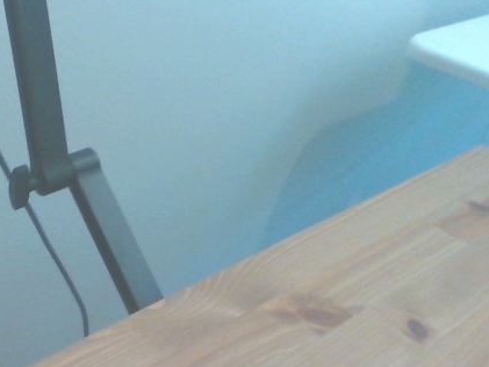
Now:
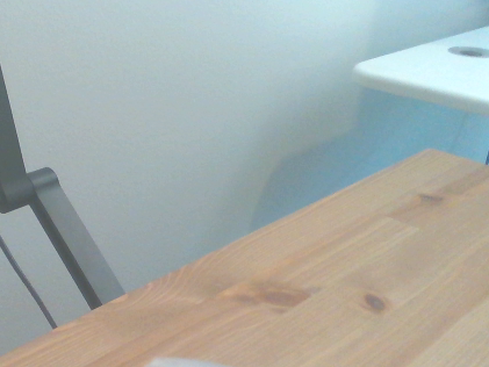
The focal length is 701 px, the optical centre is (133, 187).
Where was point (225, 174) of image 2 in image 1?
[261, 141]
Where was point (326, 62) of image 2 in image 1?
[378, 28]
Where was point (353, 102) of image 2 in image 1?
[400, 70]
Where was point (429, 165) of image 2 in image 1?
[480, 165]
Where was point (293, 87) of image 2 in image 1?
[340, 54]
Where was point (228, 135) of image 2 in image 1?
[268, 102]
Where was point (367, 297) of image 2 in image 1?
[410, 323]
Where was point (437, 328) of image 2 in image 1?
[480, 364]
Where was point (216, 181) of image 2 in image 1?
[251, 148]
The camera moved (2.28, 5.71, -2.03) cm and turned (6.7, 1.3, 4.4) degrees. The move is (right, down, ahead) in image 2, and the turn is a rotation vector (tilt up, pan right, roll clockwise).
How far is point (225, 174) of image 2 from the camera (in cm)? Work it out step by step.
Match in image 1: (261, 141)
Lens distortion: small
With the camera's turn undone = (261, 141) rotated by (-6.7, -1.3, -4.4) degrees = (244, 214)
Disparity in y = 214 - 174 = 40 px
Pixels from centre = 214 - 187 = 27 px
Depth = (focal length × move down - pixels from centre × move ahead) / disparity = (701 × 5.71 - 27 × (-2.03)) / 40 = (4002.71 - (-54.81)) / 40 = 4057.52 / 40 = 101.4 cm
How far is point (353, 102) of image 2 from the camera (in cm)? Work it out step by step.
Match in image 1: (400, 70)
Lens distortion: small
With the camera's turn undone = (400, 70) rotated by (-6.7, -1.3, -4.4) degrees = (372, 135)
Disparity in y = 135 - 102 = 33 px
Pixels from centre = 135 - 187 = -52 px
Depth = (focal length × move down - pixels from centre × move ahead) / disparity = (701 × 5.71 - (-52) × (-2.03)) / 33 = (4002.71 - 105.56) / 33 = 3897.15 / 33 = 118.1 cm
